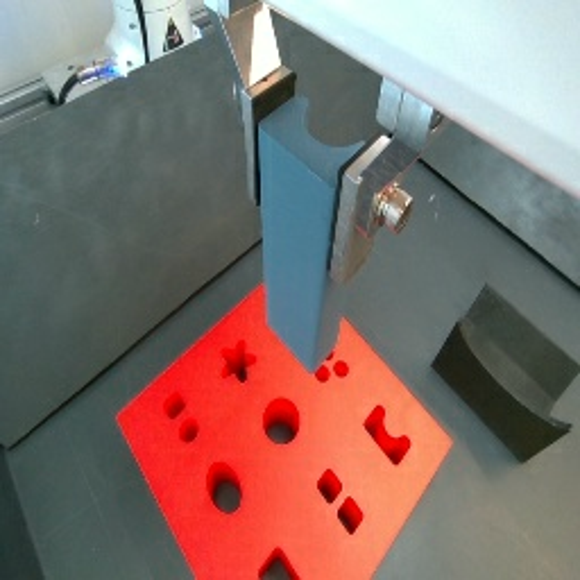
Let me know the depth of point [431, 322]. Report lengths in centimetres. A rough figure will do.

That's 46 centimetres.

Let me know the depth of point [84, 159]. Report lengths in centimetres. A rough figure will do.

That's 38 centimetres.

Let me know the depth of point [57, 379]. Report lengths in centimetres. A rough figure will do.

That's 38 centimetres.

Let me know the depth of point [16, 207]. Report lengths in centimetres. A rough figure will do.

That's 35 centimetres.

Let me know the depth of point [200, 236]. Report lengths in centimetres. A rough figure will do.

That's 45 centimetres.

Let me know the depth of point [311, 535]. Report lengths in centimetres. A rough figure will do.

That's 30 centimetres.

